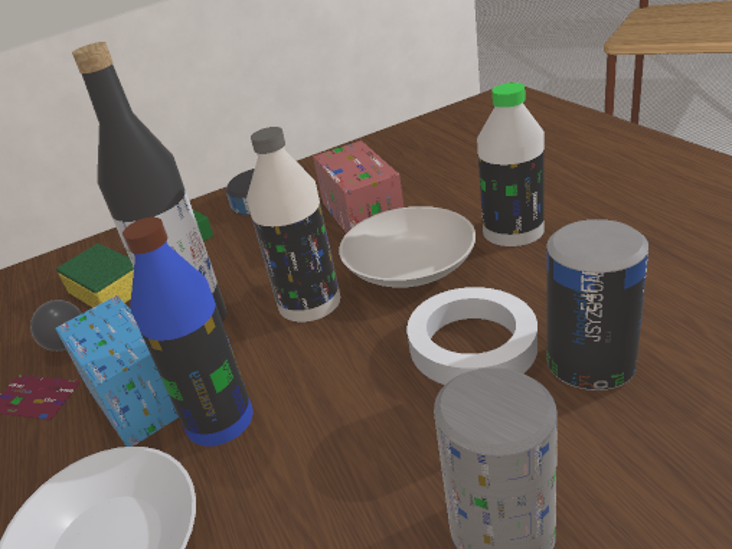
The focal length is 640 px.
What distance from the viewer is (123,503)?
1.622 ft

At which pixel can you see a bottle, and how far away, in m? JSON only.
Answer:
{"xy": [512, 170], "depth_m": 0.664}

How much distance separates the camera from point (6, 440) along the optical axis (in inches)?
22.71

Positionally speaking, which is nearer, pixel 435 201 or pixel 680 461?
pixel 680 461

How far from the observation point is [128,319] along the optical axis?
0.573 metres

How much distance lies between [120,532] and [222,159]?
707mm

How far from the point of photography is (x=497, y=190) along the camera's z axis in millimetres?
683

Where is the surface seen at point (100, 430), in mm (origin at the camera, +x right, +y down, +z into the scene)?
(-247, 145, 571)

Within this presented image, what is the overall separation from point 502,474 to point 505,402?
3.9 centimetres

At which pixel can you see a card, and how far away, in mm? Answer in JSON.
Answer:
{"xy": [33, 396], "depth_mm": 622}

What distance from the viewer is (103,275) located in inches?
28.54

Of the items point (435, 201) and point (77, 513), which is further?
point (435, 201)

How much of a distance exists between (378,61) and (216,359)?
75.5cm

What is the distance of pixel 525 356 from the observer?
55.2cm

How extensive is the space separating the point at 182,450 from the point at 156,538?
0.087 metres

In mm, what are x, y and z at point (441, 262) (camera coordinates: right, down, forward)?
(79, -12, 703)

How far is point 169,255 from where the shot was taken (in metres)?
0.459

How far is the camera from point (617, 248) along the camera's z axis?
0.478m
